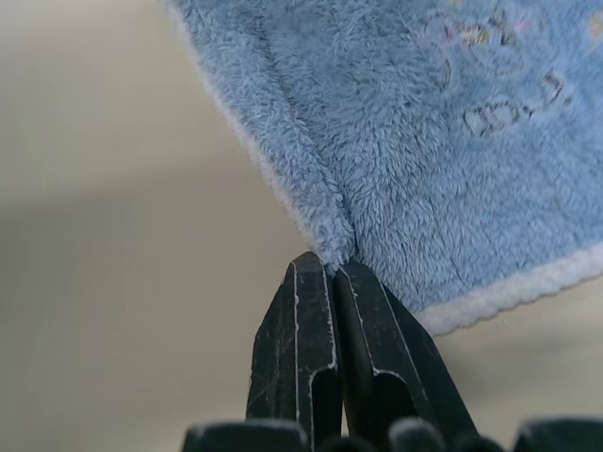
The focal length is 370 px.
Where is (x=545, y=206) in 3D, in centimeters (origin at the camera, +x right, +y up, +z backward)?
(6.6, 0.5, -9.8)

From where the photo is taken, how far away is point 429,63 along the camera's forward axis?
0.105 m

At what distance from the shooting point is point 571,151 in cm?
10.1

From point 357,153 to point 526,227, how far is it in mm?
48

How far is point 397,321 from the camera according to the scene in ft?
0.224

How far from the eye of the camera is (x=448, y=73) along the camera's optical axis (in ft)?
0.342

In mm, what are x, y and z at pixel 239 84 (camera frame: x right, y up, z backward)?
(-15, 37, -99)

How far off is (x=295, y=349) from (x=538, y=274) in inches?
2.80

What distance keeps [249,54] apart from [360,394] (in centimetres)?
8.8

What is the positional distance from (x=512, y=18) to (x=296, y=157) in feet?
0.251

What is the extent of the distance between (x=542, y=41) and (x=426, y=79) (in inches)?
1.43

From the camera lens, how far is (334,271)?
85 millimetres

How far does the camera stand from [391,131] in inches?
3.99

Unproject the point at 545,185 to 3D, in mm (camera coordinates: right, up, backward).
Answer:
(67, 11, -99)

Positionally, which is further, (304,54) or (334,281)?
(304,54)

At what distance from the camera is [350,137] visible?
10.2cm

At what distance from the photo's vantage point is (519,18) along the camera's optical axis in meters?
0.107

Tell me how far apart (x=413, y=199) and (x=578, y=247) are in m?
0.044

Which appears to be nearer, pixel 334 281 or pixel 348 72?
pixel 334 281

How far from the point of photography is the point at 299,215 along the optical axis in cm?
9.2
